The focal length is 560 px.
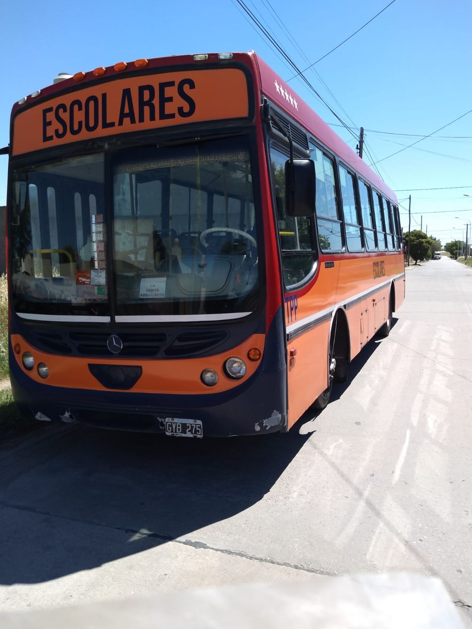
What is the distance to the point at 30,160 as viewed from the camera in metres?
4.53

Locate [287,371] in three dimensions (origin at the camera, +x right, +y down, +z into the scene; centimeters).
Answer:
(37, 41, 399)

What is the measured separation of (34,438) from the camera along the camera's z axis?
533cm

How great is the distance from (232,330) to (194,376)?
428 mm

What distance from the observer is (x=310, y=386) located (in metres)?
4.65

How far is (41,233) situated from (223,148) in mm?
1710

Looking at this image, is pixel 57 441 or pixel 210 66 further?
pixel 57 441

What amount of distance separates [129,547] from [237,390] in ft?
3.93

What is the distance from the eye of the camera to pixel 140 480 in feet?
14.3

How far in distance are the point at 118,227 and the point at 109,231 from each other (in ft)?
0.27

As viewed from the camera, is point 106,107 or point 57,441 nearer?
point 106,107

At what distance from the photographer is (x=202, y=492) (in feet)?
13.6

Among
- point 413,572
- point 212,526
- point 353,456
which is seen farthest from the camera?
point 353,456

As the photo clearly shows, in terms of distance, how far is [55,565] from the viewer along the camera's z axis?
3.21m

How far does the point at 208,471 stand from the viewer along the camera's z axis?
453 centimetres

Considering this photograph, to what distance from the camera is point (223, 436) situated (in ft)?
13.1

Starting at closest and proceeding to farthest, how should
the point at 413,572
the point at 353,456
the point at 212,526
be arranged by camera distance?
the point at 413,572
the point at 212,526
the point at 353,456

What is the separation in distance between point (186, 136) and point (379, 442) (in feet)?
10.6

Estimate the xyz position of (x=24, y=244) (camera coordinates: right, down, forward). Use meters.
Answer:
(-1.76, -0.58, 4.65)

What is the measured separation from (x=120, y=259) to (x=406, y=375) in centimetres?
518

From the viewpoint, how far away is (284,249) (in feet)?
13.6

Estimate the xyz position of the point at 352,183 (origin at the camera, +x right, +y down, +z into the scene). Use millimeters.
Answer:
(1531, -1733, 7365)
